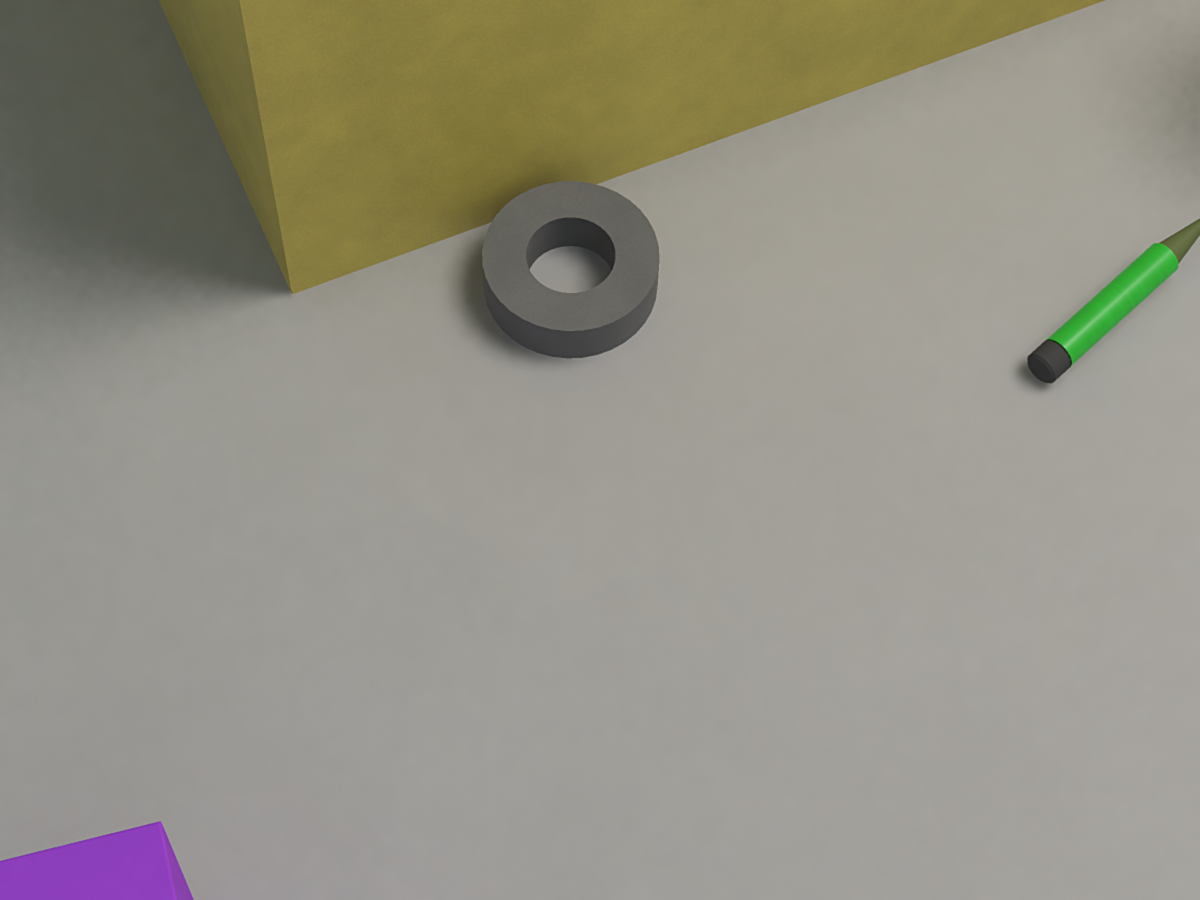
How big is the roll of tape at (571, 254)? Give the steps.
Actual span ≈ 6.6 cm
Edge pixels: (571, 181), (571, 357)
Apparent span = 357 - 181 = 176 px
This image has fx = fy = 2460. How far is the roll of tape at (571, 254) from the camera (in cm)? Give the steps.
Distance from the camera = focal length × actual span / apparent span = 2460 × 6.6 / 176 = 92.2 cm
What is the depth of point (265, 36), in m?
0.762
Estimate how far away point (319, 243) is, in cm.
87.0
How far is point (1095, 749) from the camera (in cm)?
81.2
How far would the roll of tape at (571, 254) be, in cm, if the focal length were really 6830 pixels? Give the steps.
Distance from the camera = focal length × actual span / apparent span = 6830 × 6.6 / 176 = 256.1 cm
